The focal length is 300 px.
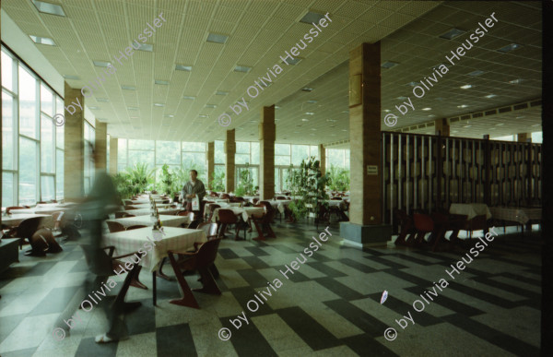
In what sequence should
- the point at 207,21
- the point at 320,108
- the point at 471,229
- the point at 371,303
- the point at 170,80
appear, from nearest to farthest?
1. the point at 371,303
2. the point at 207,21
3. the point at 471,229
4. the point at 170,80
5. the point at 320,108

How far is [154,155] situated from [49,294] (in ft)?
58.3

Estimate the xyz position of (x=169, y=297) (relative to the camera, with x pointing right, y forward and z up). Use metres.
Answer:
(-1.34, 3.74, -1.48)

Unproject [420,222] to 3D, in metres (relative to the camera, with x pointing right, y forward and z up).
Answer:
(3.03, 6.32, -0.93)

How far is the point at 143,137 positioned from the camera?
19.6m

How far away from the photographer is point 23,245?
6.43m

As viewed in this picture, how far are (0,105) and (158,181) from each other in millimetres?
17281

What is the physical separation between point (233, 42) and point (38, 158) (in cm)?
728

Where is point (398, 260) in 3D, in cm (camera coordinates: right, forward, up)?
(224, 551, -150)

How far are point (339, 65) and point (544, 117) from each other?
25.2ft

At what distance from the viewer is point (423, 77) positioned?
9086 mm

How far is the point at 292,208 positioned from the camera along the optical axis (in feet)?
33.1

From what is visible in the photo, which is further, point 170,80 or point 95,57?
point 170,80

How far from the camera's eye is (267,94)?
10.3m

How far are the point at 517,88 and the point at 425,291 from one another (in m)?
9.62

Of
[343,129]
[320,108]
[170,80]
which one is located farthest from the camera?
[343,129]

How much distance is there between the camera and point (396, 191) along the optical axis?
24.1ft

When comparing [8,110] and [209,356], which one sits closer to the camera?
[209,356]

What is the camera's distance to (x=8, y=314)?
3.23 m

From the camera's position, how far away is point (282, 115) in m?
14.4

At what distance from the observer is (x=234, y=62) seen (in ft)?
24.7

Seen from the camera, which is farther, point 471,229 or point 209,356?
point 471,229

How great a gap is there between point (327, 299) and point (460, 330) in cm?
138
